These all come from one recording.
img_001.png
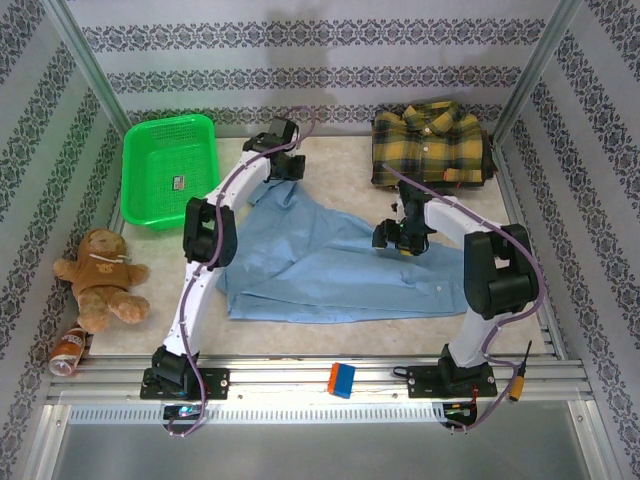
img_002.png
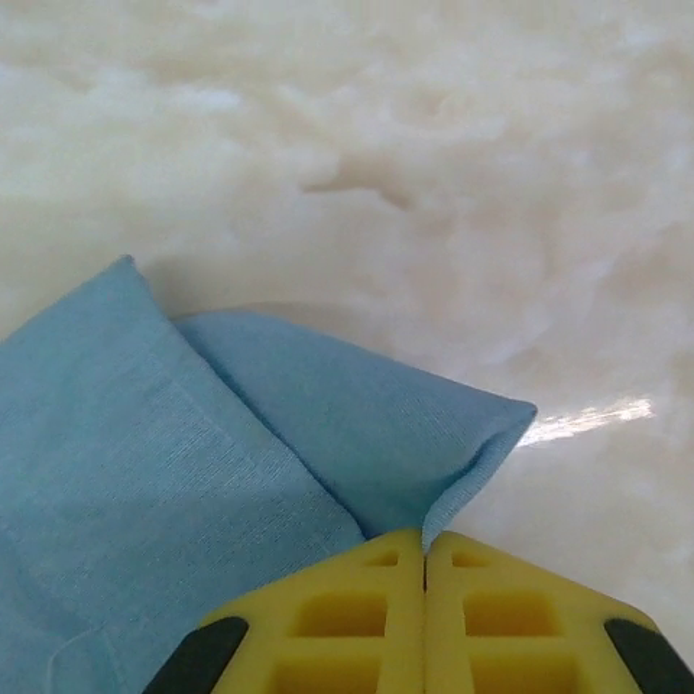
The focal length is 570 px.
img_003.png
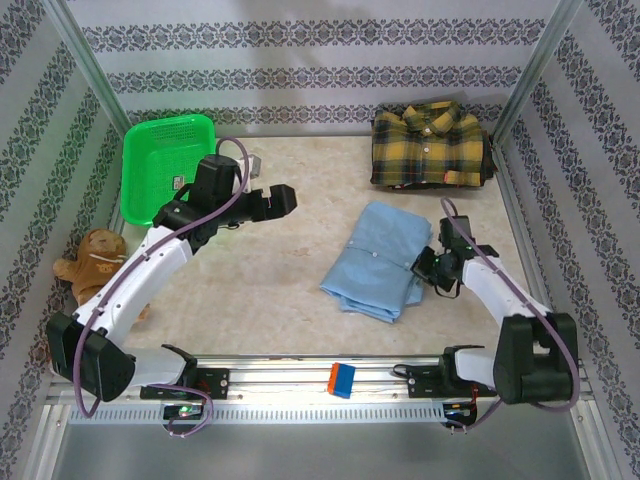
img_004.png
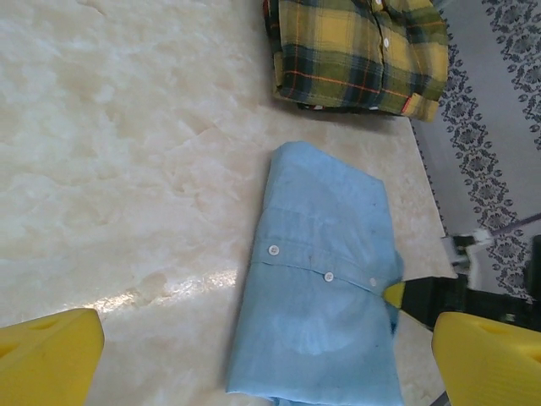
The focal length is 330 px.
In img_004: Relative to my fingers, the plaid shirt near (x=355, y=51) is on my right.
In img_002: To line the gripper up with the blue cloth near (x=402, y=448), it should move 0.005 metres left and 0.000 metres up.
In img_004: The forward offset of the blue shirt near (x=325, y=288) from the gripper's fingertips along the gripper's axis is 0.233 metres.
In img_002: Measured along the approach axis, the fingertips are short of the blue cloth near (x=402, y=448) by 0.030 metres.
